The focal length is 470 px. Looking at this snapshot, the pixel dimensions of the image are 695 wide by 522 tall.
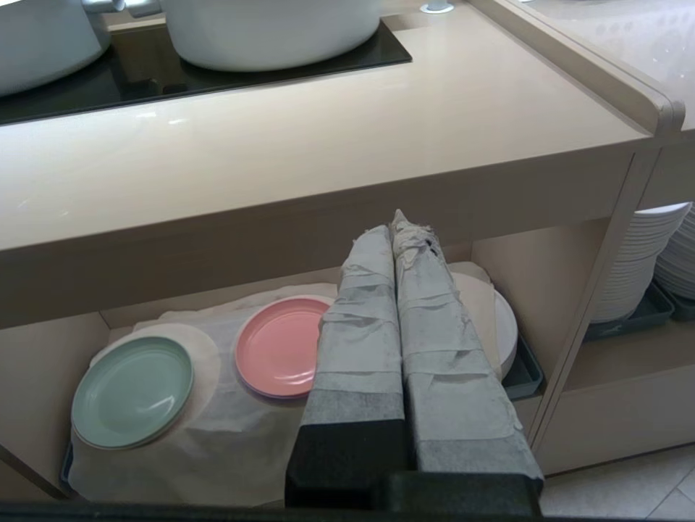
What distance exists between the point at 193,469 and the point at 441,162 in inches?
23.23

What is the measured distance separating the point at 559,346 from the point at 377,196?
0.452 m

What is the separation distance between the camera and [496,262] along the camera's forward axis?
35.42 inches

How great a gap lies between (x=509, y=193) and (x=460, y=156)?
0.064 metres

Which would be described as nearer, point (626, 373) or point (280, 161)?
point (280, 161)

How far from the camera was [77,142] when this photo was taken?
535 mm

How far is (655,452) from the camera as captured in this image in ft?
3.581

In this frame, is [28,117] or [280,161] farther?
[28,117]

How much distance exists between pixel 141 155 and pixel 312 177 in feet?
0.658

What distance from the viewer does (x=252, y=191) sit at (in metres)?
0.428

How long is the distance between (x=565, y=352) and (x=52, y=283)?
2.226 ft

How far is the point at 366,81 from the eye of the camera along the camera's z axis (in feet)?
1.938

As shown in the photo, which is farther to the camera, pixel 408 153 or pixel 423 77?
pixel 423 77

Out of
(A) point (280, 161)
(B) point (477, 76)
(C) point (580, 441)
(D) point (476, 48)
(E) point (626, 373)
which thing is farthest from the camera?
(C) point (580, 441)

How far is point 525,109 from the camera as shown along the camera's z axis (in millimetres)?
500

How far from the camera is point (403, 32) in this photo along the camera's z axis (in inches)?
28.38

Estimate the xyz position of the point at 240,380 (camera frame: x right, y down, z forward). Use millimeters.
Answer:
(-175, 196, 762)

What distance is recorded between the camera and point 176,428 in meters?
0.715

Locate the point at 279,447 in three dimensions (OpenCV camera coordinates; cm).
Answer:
(-10.7, 29.1, 72.5)

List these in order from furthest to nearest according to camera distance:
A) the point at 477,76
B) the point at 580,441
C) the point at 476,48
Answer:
the point at 580,441 > the point at 476,48 > the point at 477,76

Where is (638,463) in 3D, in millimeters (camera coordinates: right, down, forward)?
(687, 478, 1076)

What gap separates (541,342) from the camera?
76.4 centimetres

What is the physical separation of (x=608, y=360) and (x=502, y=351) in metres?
0.225
